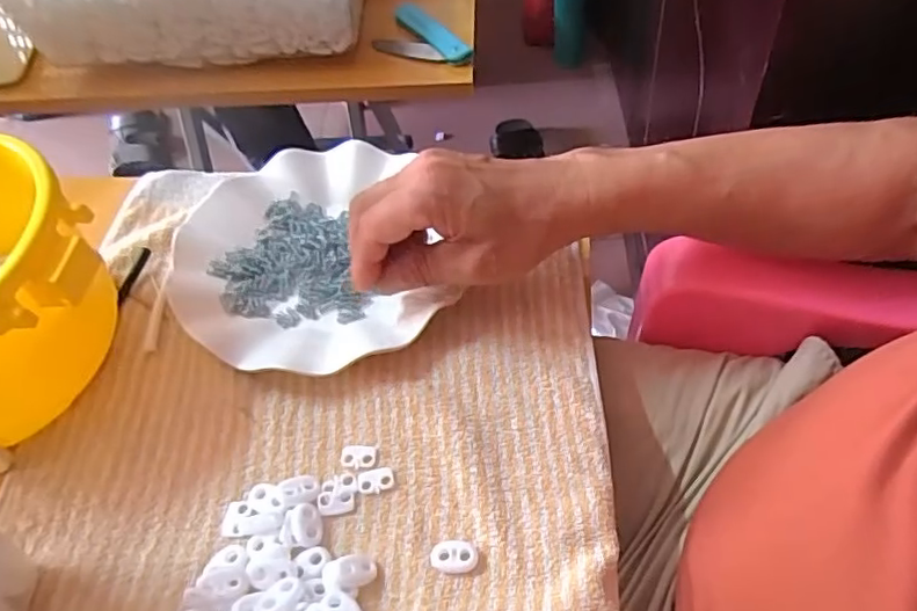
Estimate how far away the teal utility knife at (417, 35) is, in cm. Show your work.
Edges: (379, 39), (470, 63)
Real size across the line of sight: about 8.2 cm
Size in the image = sqrt((470 - 379)^2 + (63 - 39)^2) = 94 px
Focal length: about 670 px
Distance from the camera = focal length * real size / size in the image = 670 * 8.2 / 94 = 58.4 cm
